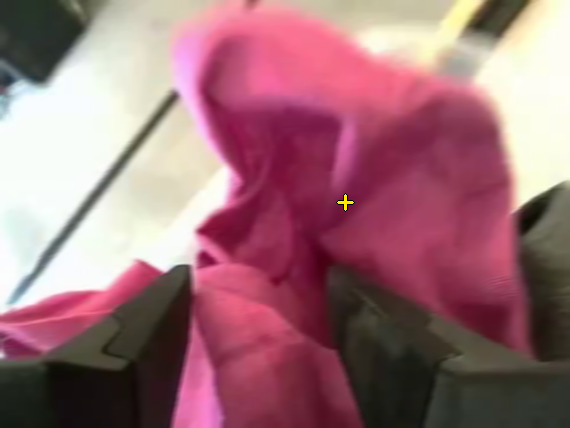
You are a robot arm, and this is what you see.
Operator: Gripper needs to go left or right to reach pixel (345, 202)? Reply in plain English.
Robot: The answer is right.
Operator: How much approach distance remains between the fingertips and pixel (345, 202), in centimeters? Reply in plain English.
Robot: 1.2 cm ahead.
